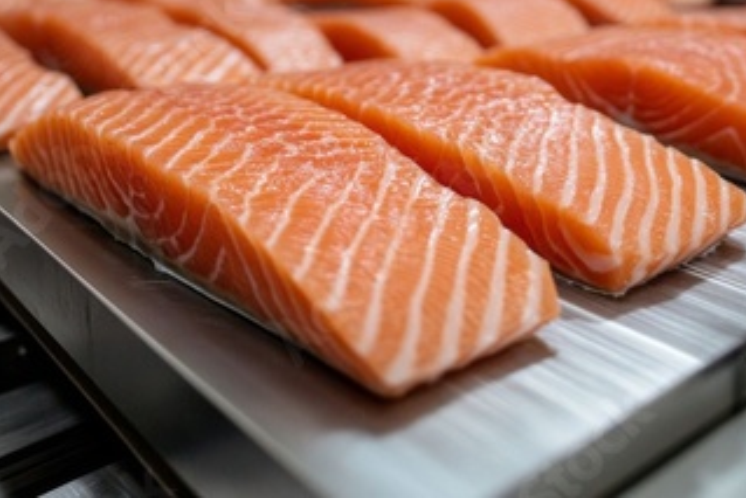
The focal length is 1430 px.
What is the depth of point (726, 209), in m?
0.38
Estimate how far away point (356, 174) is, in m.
0.36
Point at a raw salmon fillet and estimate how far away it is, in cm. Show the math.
Pixel: (298, 225)
Endpoints: (45, 118), (536, 328)
Apparent size = √((536 − 45)² + (328 − 118)²) = 534 px
Real size ≈ 13.0 cm
Depth = focal length × real size / apparent size = 1430 × 13.0 / 534 = 34.8 cm
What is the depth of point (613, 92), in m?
0.46
